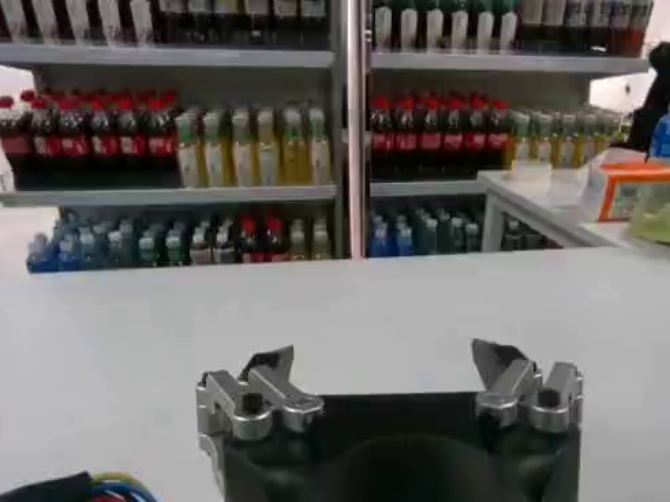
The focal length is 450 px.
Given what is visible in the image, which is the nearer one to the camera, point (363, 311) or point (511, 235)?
point (363, 311)

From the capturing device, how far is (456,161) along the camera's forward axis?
136.4 centimetres

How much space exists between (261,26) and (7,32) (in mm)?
616

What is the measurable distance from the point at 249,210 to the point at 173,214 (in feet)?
0.83

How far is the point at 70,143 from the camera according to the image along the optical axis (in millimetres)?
1248

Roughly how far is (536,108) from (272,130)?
977 mm

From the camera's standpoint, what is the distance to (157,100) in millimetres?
1260

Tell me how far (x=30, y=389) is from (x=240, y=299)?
19.9 cm

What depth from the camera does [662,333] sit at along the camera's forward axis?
16.29 inches

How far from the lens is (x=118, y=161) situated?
1285mm

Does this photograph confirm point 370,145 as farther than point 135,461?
Yes

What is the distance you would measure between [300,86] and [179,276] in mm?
1171

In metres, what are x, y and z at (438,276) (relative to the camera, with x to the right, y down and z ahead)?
(0.130, 0.031, 0.555)

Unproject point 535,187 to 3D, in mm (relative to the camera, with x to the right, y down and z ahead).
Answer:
(473, -149, 1026)

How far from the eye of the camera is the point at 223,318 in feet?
1.53

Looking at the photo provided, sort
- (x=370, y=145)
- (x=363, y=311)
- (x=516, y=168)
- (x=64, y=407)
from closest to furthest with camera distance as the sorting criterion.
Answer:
(x=64, y=407), (x=363, y=311), (x=516, y=168), (x=370, y=145)

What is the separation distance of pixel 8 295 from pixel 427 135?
1085mm

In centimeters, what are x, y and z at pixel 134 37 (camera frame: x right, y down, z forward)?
(-51.5, -55.1, 122.0)

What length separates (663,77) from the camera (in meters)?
1.08

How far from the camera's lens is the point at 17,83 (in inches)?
69.27

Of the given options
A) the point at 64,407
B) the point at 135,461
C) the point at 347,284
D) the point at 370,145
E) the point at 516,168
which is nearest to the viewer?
the point at 135,461

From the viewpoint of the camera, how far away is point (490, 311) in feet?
1.53
